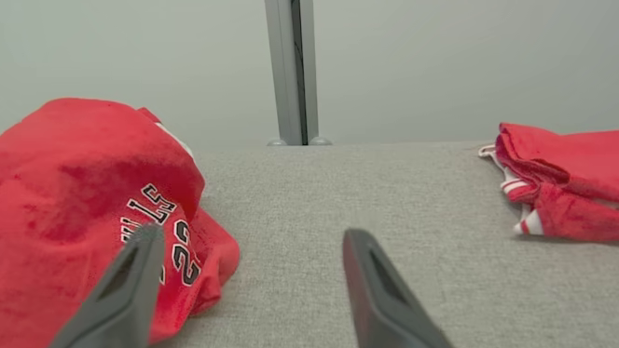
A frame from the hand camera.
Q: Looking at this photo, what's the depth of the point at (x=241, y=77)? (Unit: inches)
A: Roughly 27.4 in.
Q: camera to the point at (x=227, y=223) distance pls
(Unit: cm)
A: Roughly 30.8 cm.
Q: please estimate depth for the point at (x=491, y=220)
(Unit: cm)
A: Roughly 30.1 cm.
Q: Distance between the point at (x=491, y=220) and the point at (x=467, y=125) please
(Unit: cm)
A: Roughly 42.6 cm.
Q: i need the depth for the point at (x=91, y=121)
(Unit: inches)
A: Roughly 8.9 in.
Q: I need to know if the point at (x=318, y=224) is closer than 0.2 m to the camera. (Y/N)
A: N.
